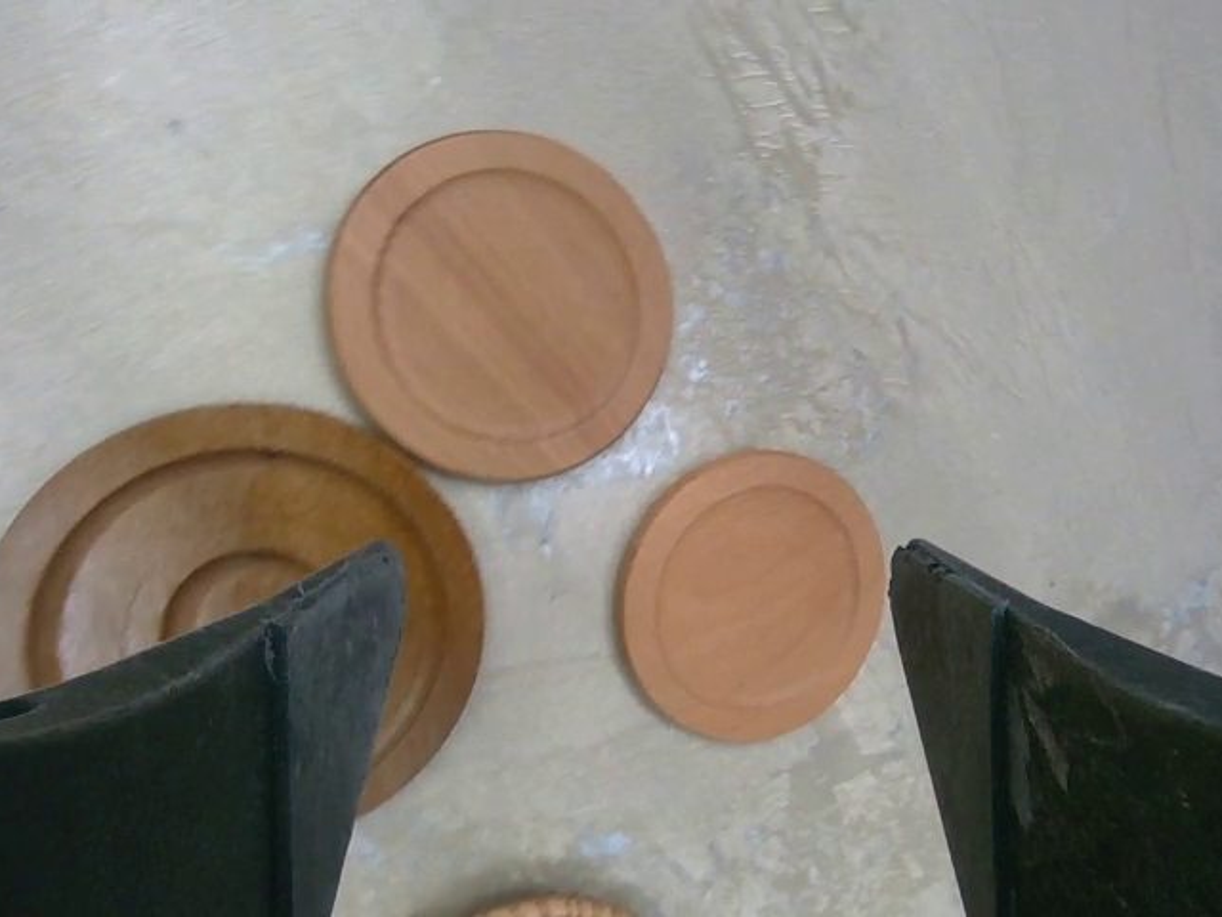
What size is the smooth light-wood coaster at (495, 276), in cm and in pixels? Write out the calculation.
Real size ≈ 8.9 cm
Edges: (373, 180), (623, 429)
Size in the image = √((623 - 373)² + (429 - 180)²) = 353 px
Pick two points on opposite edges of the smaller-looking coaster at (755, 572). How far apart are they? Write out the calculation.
Real size ≈ 8.9 cm
Edges: (751, 453), (751, 740)
Size in the image = 740 - 453 = 287 px
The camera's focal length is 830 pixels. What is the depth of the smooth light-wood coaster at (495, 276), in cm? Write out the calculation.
Distance = focal length · real size / size in the image = 830 · 8.9 / 353 = 20.9 cm
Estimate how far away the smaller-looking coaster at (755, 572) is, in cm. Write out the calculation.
Distance = focal length · real size / size in the image = 830 · 8.9 / 287 = 25.7 cm
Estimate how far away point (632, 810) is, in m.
0.25
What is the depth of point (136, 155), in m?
0.18
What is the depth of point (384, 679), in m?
0.14
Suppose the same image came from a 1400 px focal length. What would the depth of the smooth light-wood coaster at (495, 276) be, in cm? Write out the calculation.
Distance = focal length · real size / size in the image = 1400 · 8.9 / 353 = 35.3 cm
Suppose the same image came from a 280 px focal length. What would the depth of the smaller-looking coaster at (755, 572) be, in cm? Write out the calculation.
Distance = focal length · real size / size in the image = 280 · 8.9 / 287 = 8.7 cm
